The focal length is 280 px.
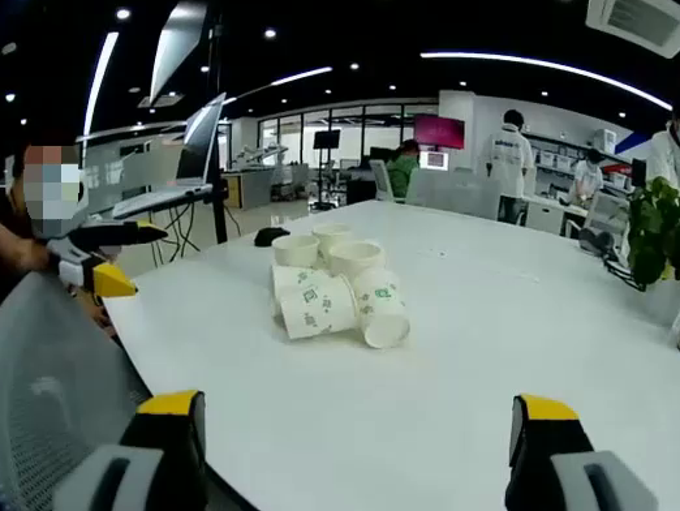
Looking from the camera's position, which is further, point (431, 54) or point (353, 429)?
point (431, 54)

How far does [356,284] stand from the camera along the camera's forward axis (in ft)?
1.090

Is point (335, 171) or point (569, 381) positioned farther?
point (335, 171)

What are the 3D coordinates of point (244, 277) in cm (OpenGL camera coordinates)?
(-18.3, -4.0, -50.0)

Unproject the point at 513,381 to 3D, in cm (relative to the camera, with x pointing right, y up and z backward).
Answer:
(19.3, -14.1, -23.8)

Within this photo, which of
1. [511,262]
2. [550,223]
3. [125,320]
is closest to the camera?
[125,320]

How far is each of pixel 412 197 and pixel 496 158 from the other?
1.387 m

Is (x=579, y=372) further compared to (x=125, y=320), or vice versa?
(x=125, y=320)

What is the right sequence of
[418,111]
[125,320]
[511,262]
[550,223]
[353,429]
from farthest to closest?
[418,111] > [550,223] > [511,262] > [125,320] > [353,429]

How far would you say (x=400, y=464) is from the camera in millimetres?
167

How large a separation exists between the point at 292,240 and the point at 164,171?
6.120 metres

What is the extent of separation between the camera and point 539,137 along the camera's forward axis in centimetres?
347.7

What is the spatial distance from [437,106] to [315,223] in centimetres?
497.2

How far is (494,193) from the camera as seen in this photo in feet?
3.400

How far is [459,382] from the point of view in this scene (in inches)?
9.84

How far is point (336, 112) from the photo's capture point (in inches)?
201.13

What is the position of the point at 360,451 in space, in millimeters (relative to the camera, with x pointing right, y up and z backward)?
(14, -160, -182)

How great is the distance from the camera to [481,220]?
101.3 cm

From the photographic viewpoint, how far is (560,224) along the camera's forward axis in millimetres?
2039

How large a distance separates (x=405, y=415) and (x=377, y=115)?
5.685 metres

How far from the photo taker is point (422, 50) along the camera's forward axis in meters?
2.944

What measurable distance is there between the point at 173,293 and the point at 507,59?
13.345 ft

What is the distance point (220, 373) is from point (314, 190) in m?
5.176
